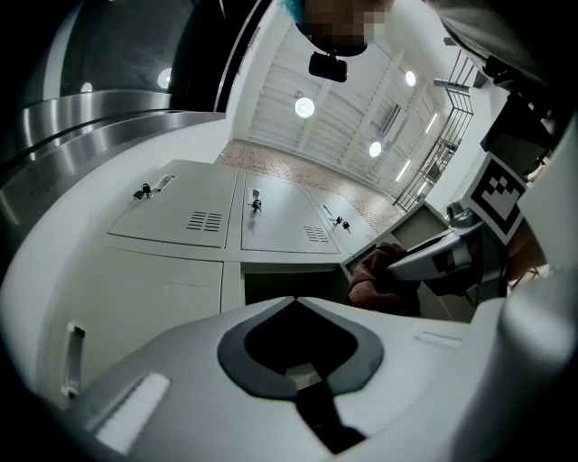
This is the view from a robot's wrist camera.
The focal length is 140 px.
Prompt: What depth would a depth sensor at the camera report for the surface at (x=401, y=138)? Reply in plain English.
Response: About 121.3 in.

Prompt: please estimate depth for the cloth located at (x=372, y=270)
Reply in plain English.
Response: The depth is 6.5 in.

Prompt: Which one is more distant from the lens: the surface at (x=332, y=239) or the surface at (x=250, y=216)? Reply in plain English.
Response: the surface at (x=332, y=239)

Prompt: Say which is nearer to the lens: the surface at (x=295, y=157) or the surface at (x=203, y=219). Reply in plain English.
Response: The surface at (x=203, y=219) is closest.

